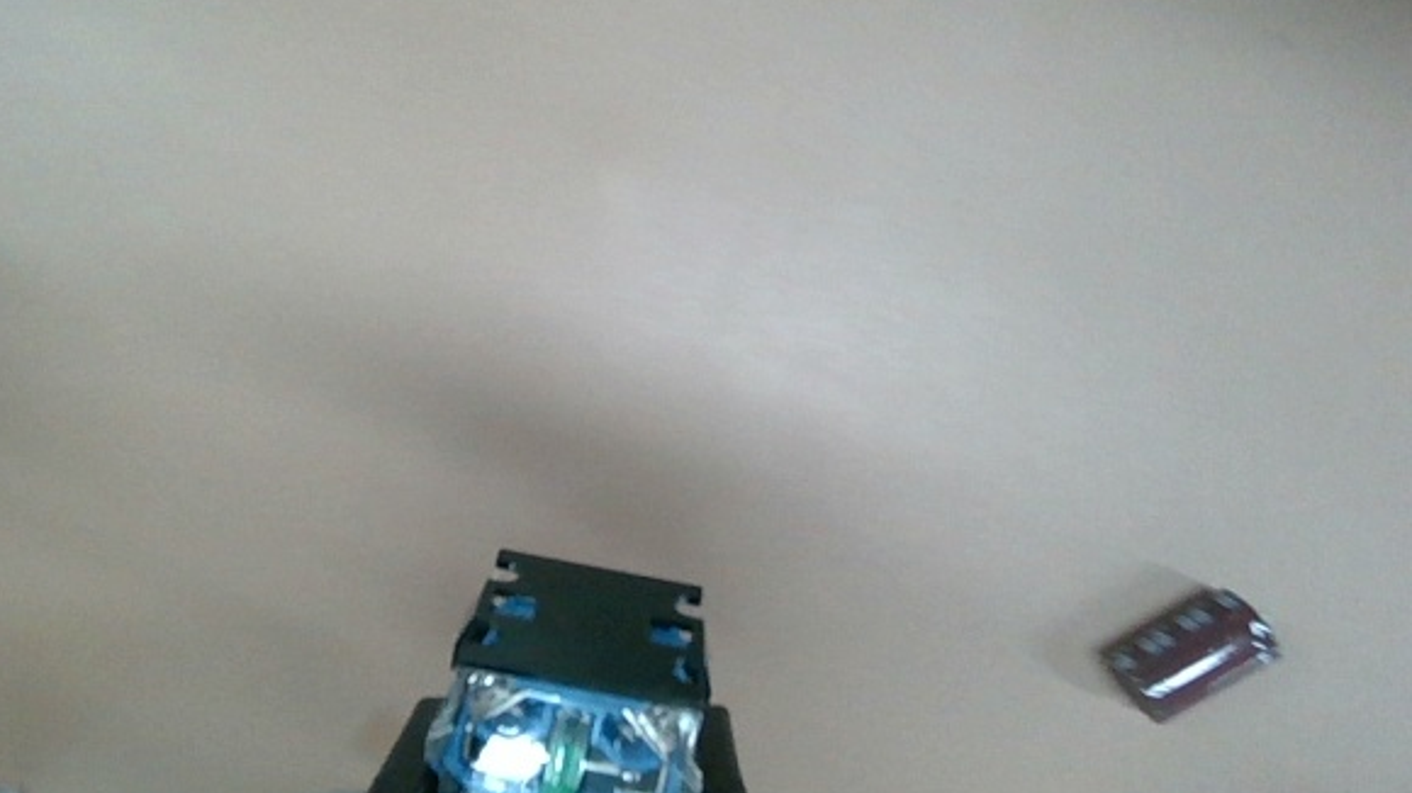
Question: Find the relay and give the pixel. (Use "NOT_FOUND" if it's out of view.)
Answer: column 568, row 740

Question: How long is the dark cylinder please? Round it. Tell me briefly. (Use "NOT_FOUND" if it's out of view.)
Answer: About 5 centimetres.

